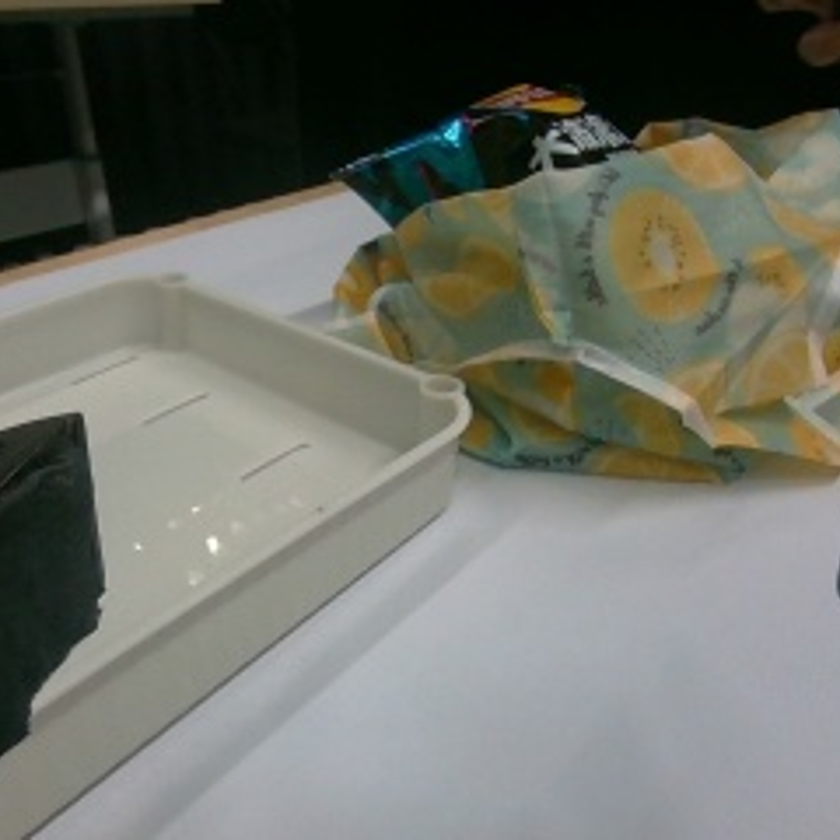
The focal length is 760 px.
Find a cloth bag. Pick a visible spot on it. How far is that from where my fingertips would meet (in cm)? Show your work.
Where the fingertips would meet: at (464, 470), depth ~ 11.4 cm
Cloth bag: at (691, 299), depth ~ 26.3 cm
Ahead = object depth - fingertip depth = 26.3 - 11.4 = 14.9 cm
Right of the fingertips ~ 9.1 cm
Down from the fingertips ~ -4.9 cm
Straight-line distance = sqrt(ahead**2 + right**2 + down**2) = sqrt(14.9**2 + 9.1**2 + (-4.9)**2) = 18.1 cm
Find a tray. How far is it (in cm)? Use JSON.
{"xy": [411, 404], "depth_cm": 28.8}
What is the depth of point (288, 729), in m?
0.198
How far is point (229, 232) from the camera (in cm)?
55.0
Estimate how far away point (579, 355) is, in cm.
25.5
